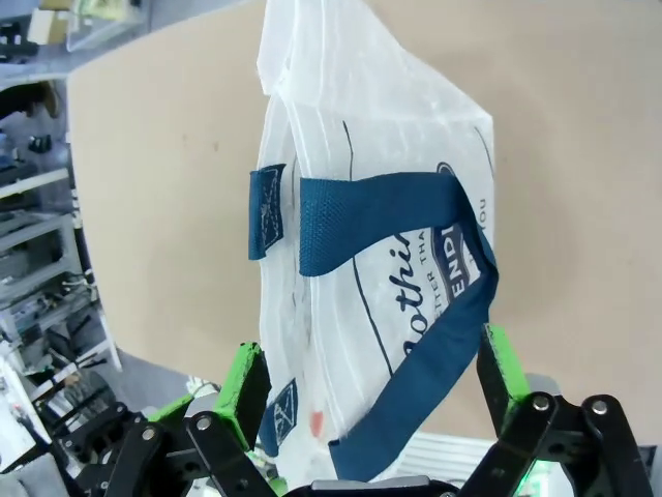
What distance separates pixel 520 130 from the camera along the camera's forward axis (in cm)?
34.6

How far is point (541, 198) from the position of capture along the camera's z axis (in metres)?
0.354

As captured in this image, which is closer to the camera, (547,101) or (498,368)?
(498,368)

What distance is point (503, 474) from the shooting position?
0.225ft

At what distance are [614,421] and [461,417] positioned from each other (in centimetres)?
43.4

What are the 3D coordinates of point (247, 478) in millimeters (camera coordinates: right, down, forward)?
(-18, 51, 76)

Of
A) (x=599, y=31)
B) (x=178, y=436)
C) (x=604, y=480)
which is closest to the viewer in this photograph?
(x=604, y=480)

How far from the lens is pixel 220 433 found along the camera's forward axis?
91 millimetres

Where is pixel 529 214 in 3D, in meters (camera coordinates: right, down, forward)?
(0.219, -0.047, 0.365)

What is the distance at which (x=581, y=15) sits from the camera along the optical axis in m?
0.269

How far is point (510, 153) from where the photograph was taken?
35.7 centimetres

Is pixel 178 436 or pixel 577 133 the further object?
pixel 577 133

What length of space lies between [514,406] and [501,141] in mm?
340

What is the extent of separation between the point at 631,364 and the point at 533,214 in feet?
0.777

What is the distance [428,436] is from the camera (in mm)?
486

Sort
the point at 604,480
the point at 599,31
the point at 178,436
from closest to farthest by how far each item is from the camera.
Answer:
the point at 604,480 → the point at 178,436 → the point at 599,31

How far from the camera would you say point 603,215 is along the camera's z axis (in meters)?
0.327

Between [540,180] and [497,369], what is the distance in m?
0.317

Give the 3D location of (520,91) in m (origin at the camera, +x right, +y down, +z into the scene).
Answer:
(0.206, -0.176, 0.334)

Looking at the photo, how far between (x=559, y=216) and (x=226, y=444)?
0.393m

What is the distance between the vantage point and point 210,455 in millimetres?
84

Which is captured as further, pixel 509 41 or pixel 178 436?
pixel 509 41

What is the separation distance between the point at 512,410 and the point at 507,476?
0.027 metres
